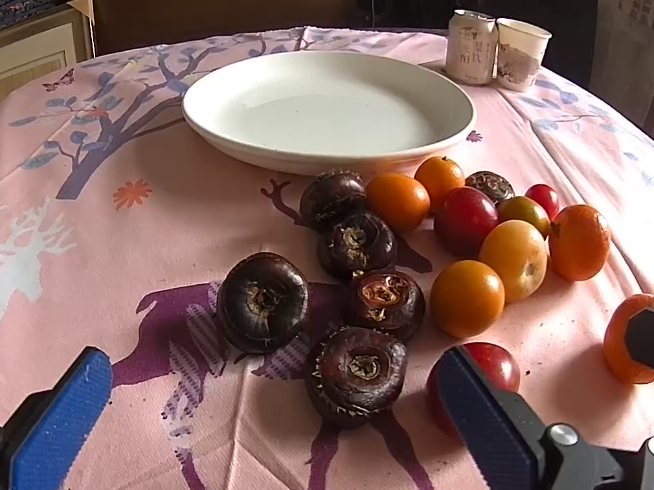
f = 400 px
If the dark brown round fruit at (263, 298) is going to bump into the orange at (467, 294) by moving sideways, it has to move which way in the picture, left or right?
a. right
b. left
a. right
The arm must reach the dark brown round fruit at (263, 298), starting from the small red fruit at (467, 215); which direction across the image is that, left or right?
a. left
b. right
a. left
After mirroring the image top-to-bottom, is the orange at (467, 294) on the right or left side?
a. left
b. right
b. right
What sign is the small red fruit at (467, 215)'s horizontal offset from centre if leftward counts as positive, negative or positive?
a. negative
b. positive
a. negative
